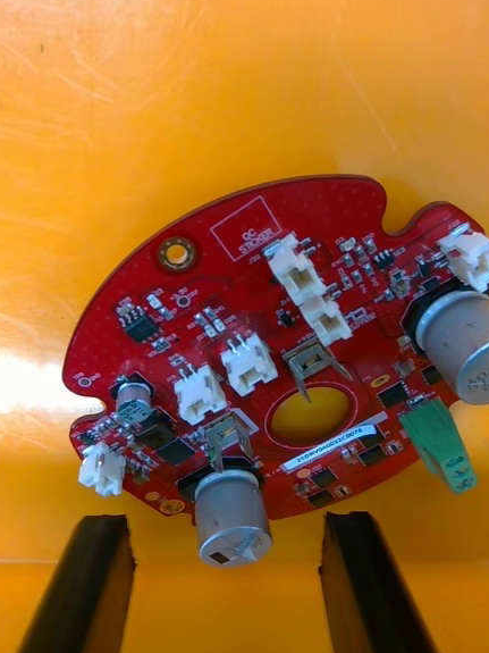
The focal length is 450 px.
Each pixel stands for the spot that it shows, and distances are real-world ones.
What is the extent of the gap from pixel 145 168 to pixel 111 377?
39 millimetres

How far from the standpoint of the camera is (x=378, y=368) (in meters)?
0.10

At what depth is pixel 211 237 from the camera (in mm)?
72

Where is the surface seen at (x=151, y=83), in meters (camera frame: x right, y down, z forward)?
(-0.016, -0.041, 0.073)

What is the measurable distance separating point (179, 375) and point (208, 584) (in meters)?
0.08

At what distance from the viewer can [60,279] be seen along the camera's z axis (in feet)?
0.29

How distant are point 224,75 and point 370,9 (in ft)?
0.08

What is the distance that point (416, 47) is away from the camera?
74 millimetres

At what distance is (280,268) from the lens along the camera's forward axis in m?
0.07

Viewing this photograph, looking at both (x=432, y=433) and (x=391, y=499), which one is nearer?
(x=432, y=433)

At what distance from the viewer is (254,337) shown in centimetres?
8.3

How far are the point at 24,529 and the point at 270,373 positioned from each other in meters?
0.09

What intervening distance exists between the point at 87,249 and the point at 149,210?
1.4cm

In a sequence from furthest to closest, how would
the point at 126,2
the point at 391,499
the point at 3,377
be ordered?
the point at 391,499, the point at 3,377, the point at 126,2

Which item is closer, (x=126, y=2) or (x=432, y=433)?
(x=126, y=2)

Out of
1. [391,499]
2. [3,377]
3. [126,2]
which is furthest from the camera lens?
[391,499]

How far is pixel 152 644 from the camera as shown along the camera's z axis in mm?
118

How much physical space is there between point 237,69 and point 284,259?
0.109 feet

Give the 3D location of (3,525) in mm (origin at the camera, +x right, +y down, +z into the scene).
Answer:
(-65, 54, 119)

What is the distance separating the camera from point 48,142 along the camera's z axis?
0.08 meters

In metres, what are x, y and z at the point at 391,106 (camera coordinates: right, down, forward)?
(0.026, -0.039, 0.078)

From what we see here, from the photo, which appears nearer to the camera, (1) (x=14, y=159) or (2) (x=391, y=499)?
(1) (x=14, y=159)

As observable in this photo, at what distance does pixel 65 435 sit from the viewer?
0.11 m
